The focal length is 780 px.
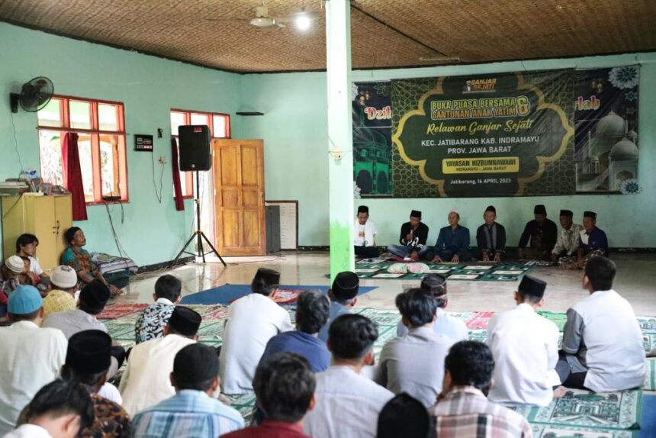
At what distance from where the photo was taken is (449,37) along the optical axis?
9820 mm

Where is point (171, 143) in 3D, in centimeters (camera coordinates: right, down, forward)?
(-223, -107, 1108)

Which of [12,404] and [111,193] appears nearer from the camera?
[12,404]

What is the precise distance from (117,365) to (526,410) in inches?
97.2

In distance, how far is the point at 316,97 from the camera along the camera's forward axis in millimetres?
12789

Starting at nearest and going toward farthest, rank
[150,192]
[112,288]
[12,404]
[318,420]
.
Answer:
1. [318,420]
2. [12,404]
3. [112,288]
4. [150,192]

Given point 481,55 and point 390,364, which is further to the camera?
point 481,55

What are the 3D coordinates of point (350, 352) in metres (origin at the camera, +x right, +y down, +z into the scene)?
(0.08, 0.48, 2.80)

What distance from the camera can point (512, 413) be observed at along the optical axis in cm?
249

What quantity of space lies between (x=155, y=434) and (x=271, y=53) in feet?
29.8

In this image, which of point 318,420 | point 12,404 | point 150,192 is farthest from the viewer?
point 150,192

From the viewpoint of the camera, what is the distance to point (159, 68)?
1077cm

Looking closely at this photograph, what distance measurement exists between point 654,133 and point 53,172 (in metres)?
8.21

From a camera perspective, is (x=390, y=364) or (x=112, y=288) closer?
(x=390, y=364)

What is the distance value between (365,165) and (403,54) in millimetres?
2068

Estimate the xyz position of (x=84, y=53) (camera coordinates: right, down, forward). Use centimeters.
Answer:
(-292, -198, 934)

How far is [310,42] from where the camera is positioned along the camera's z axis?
1005 cm

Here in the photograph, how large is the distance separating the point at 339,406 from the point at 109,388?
3.65ft

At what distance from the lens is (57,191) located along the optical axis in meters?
8.66

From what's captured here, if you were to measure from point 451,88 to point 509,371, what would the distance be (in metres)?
8.39

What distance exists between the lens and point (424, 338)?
11.7ft

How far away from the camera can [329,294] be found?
464 cm

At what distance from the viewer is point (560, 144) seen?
1159cm
